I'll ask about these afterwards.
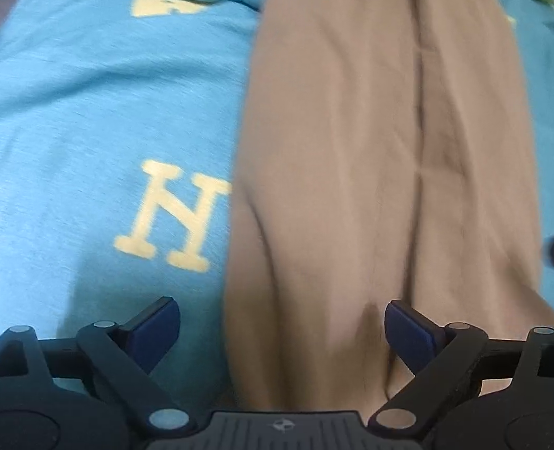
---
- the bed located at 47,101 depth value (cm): 16.5
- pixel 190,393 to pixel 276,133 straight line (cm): 13.2
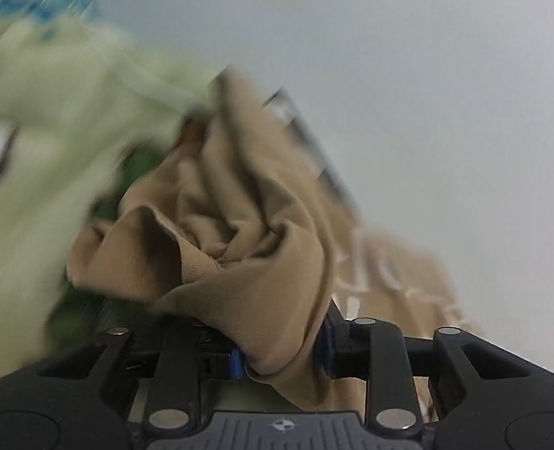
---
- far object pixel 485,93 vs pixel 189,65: pixel 485,93
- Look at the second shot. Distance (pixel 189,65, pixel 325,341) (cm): 24.4
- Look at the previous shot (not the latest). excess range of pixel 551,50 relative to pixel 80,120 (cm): 24.1
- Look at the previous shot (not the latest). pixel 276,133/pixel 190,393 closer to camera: pixel 190,393
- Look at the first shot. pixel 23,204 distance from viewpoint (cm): 15.3
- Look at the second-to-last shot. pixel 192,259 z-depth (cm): 17.3
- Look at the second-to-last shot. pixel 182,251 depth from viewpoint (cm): 17.2
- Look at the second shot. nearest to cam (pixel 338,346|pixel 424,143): pixel 338,346
